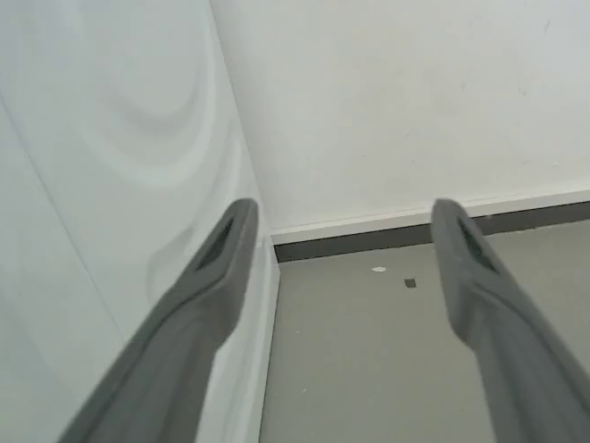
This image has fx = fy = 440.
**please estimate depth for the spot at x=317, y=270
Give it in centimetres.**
78.7 cm

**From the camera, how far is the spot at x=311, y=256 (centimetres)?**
80.7 cm

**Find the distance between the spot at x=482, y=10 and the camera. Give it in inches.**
22.8 in

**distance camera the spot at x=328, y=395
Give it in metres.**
0.584 m

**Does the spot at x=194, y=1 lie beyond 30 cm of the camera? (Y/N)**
Y

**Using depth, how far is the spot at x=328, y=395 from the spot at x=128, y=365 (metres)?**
0.556 m

